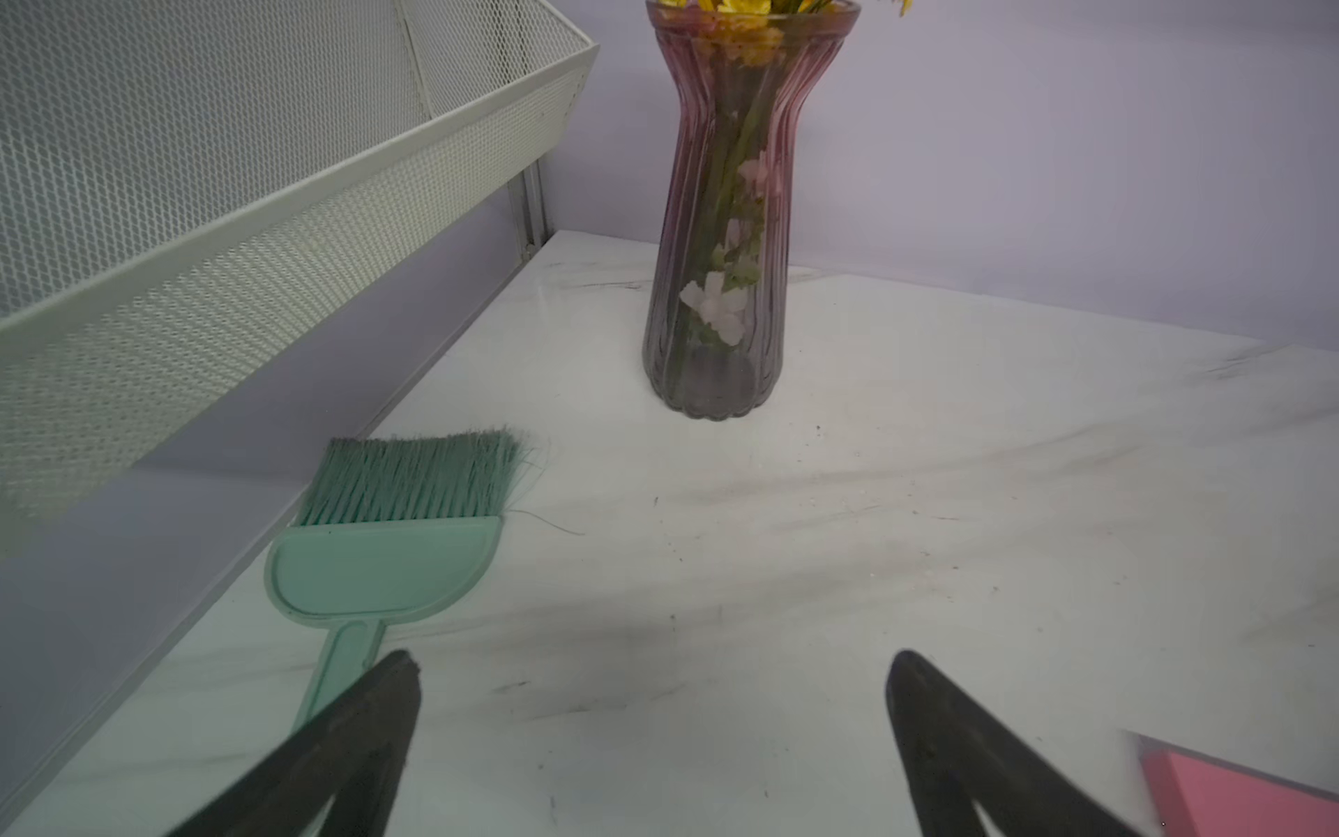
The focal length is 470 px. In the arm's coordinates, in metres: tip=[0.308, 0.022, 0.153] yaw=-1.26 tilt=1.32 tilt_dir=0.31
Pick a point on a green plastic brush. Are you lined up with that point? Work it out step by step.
Green plastic brush: pixel (385, 557)
Where the gripper would land, going straight down: (652, 827)
Gap right in the image ≈ -0.147 m
Gap up in the image ≈ 0.106 m
Image right, in the arm's axes = (cos(yaw), sin(yaw)) = (cos(-1.26), sin(-1.26)) = (0.306, -0.952)
Image up, in the arm's axes = (-sin(yaw), cos(yaw)) = (0.952, 0.306)
Move = gap right × image right + gap up × image up = -0.147 × (0.306, -0.952) + 0.106 × (0.952, 0.306) = (0.056, 0.172) m
Goal = tip + move = (0.308, 0.022) + (0.056, 0.172) = (0.364, 0.194) m
Distance to move = √(0.056² + 0.172²) = 0.181 m
Lined up (within 0.02 m)? 0.181 ≥ 0.02, so no
